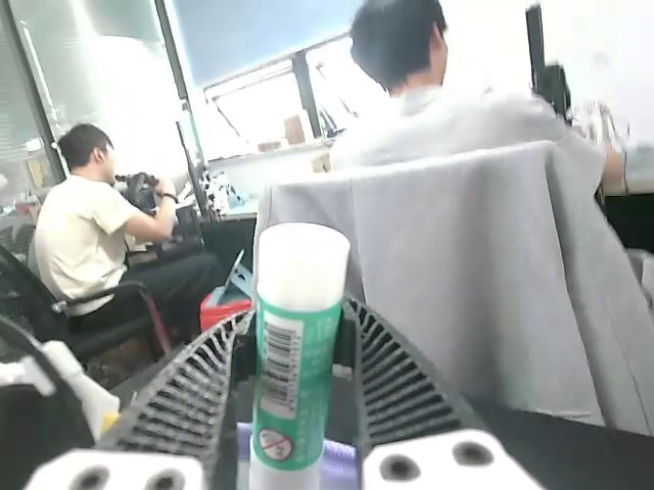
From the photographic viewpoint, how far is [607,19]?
163.2 cm

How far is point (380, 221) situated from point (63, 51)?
10.824 feet

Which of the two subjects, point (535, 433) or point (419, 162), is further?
point (419, 162)

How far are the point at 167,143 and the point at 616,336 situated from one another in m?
3.47

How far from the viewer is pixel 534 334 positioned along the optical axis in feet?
1.87

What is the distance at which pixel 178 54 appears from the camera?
333.1cm

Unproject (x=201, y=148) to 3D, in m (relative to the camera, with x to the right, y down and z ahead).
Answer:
(-0.875, -0.673, 3.381)

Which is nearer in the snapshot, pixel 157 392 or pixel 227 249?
pixel 157 392

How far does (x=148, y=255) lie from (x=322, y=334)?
224.5cm

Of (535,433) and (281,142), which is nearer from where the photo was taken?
(535,433)

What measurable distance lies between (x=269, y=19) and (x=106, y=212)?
1.73 metres

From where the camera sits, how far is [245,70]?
3.08 meters

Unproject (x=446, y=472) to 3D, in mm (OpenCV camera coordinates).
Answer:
(20, 37, 75)

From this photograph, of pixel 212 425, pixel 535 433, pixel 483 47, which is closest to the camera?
pixel 212 425

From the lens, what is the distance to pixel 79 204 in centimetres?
183.7

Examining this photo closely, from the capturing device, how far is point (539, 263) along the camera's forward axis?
0.57 metres

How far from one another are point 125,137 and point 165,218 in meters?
1.66

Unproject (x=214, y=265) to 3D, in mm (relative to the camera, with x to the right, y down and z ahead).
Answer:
(-518, 122, 2228)

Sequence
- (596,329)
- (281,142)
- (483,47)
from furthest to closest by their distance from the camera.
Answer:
1. (281,142)
2. (483,47)
3. (596,329)

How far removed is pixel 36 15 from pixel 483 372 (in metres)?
3.54

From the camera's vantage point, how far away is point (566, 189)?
55.9 centimetres

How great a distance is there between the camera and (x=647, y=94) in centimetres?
162.0

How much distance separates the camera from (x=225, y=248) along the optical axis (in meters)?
2.51
